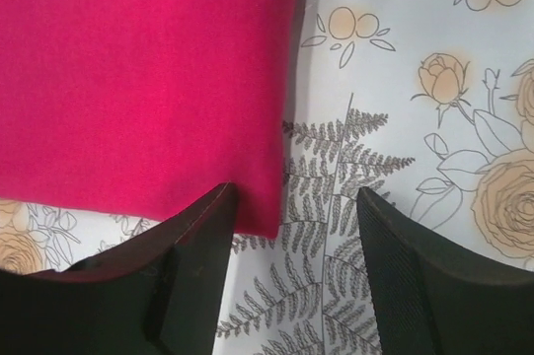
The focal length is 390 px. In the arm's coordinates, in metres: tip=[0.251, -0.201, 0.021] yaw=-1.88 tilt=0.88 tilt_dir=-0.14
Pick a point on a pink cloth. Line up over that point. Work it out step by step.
Pink cloth: pixel (139, 19)
Going straight down, the gripper lands at: (298, 190)
Gap right in the picture ≈ -0.058 m
Gap up in the picture ≈ 0.066 m
Picture right, in the arm's axes = (cos(yaw), sin(yaw)) = (cos(-1.88), sin(-1.88)) = (-0.304, -0.953)
Picture up, in the arm's axes = (-sin(yaw), cos(yaw)) = (0.953, -0.304)
Move = gap right × picture right + gap up × picture up = -0.058 × (-0.304, -0.953) + 0.066 × (0.953, -0.304) = (0.081, 0.035) m
Goal = tip + move = (0.251, -0.201) + (0.081, 0.035) = (0.332, -0.166) m
Length of the move = √(0.081² + 0.035²) = 0.088 m
Lined up before moving (within 0.02 m)? 0.088 ≥ 0.02, so no
